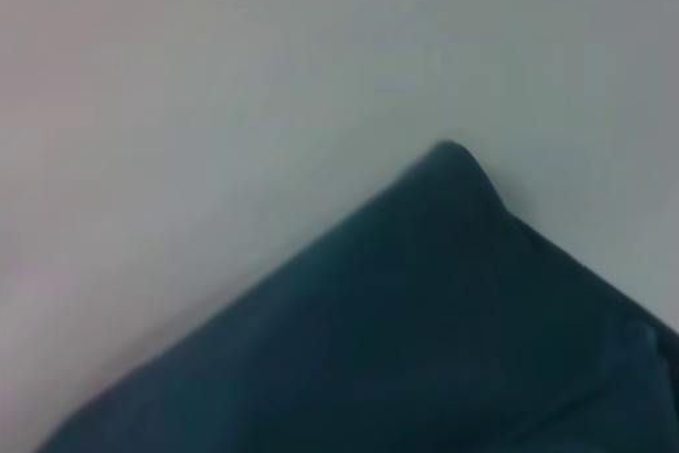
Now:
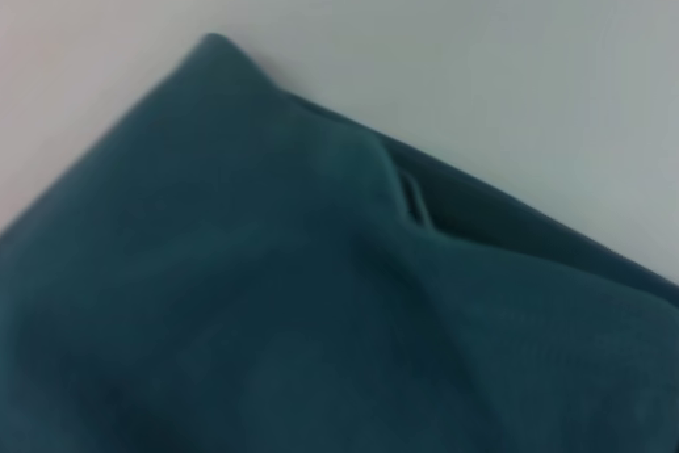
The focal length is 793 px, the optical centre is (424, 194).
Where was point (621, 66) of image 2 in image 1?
out of view
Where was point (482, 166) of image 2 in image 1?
out of view
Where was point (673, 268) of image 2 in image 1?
out of view
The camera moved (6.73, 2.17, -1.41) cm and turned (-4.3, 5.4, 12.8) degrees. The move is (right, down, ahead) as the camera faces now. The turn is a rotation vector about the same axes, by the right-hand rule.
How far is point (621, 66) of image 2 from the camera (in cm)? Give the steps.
In image 1: out of view, so can't triangulate
Depth by eye ~ 32.1 cm
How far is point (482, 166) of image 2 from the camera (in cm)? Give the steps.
In image 1: out of view, so can't triangulate
Depth by eye ~ 30.5 cm
